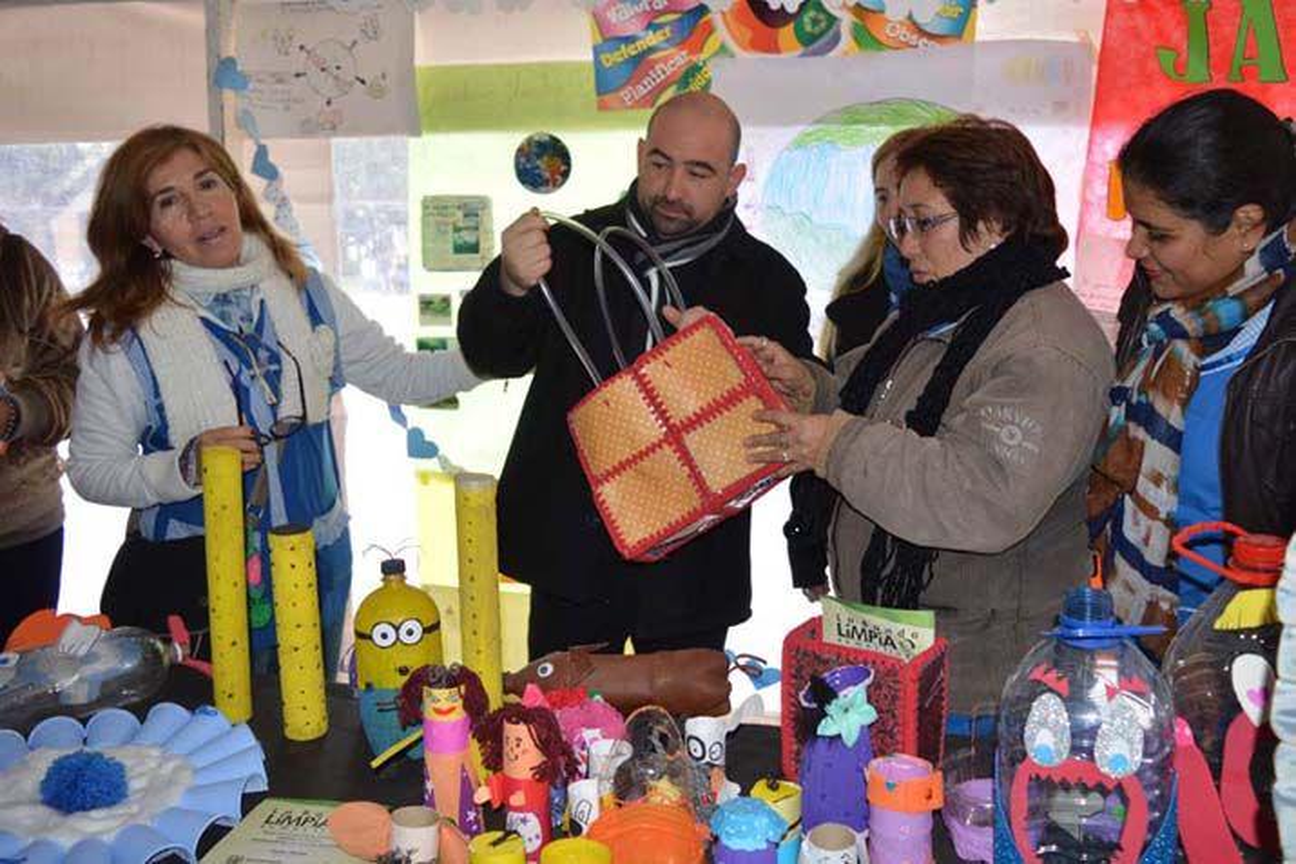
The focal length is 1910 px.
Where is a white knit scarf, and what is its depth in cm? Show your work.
Location: (198, 352)
Edge pixels: (154, 375), (305, 310)
Size in the image = √((305 − 154)² + (375 − 310)²) = 164 px
Physical size ≈ 30.4 cm
Distance from the camera = focal length × physical size ÷ size in the image = 1910 × 30.4 ÷ 164 = 354.0 cm
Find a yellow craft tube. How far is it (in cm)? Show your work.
Location: (225, 584)
Edge pixels: (218, 446), (236, 721)
Size in the image = √((236 − 218)² + (721 − 446)²) = 276 px
Physical size ≈ 41.2 cm
Distance from the camera = focal length × physical size ÷ size in the image = 1910 × 41.2 ÷ 276 = 285.1 cm
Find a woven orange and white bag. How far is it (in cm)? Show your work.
Location: (667, 424)
Edge pixels: (642, 240), (682, 544)
Size in the image = √((682 − 642)² + (544 − 240)²) = 307 px
Physical size ≈ 47.6 cm
Distance from the camera = focal length × physical size ÷ size in the image = 1910 × 47.6 ÷ 307 = 296.1 cm
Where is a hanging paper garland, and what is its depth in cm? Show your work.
Location: (263, 160)
Edge pixels: (222, 58), (316, 268)
Size in the image = √((316 − 222)² + (268 − 58)²) = 230 px
Physical size ≈ 55.5 cm
Distance from the camera = focal length × physical size ÷ size in the image = 1910 × 55.5 ÷ 230 = 460.9 cm
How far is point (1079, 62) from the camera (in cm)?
404.5
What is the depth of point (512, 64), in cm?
442.7
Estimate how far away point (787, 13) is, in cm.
419.2
